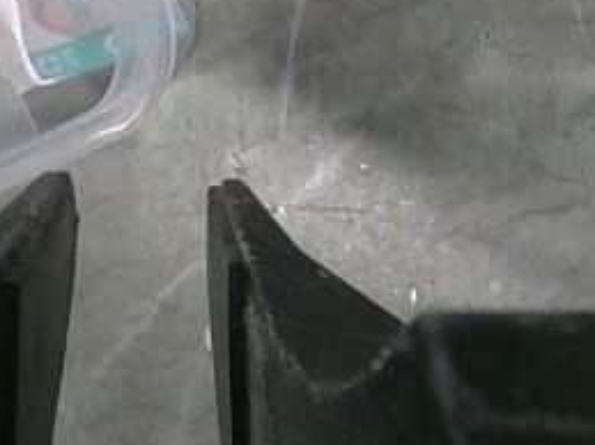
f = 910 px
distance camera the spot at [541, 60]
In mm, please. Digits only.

150

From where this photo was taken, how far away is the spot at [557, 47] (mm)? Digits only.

148

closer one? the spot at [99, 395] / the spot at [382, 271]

spot at [382, 271]

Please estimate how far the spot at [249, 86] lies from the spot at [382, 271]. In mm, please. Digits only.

43

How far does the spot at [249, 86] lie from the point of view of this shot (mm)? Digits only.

172

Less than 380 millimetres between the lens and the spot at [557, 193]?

Yes.

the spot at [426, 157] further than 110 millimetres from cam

Yes.

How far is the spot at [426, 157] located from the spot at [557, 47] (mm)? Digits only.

30

